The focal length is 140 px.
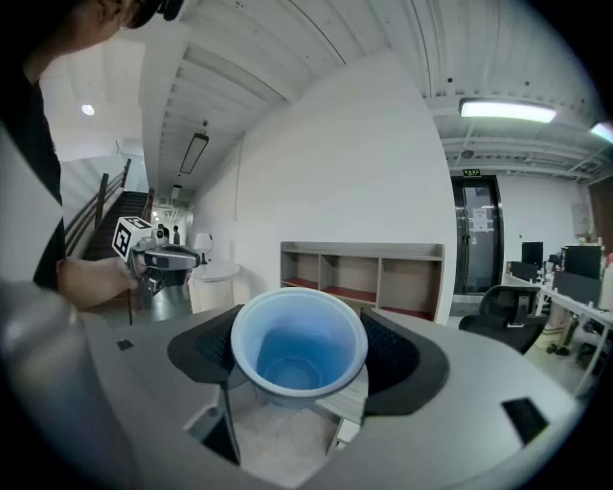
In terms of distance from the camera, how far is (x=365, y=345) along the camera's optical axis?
0.226ft

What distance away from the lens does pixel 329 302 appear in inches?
3.69

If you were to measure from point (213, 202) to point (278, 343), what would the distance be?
2884mm

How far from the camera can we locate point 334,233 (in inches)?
34.44

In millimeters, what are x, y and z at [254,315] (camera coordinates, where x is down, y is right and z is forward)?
(46, -33, 83)

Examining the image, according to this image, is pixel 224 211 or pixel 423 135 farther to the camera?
pixel 224 211

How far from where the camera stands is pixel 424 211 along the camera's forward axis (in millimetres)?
574

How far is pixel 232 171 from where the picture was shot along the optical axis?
1.851 m

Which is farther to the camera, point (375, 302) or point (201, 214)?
point (201, 214)

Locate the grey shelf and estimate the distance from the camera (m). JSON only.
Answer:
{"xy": [362, 278], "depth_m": 0.761}

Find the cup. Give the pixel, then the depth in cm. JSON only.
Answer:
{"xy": [293, 368], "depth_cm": 9.6}

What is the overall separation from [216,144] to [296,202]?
81.32 inches

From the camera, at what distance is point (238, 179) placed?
1.712m

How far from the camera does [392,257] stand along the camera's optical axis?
562mm

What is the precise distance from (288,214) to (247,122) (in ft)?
5.239

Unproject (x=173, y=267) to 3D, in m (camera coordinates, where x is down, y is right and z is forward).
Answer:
(0.046, -0.243, 0.209)

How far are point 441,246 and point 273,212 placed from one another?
3.825ft

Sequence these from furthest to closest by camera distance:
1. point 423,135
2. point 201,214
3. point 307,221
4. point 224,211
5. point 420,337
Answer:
point 201,214
point 224,211
point 307,221
point 423,135
point 420,337

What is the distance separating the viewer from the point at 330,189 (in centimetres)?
89.3
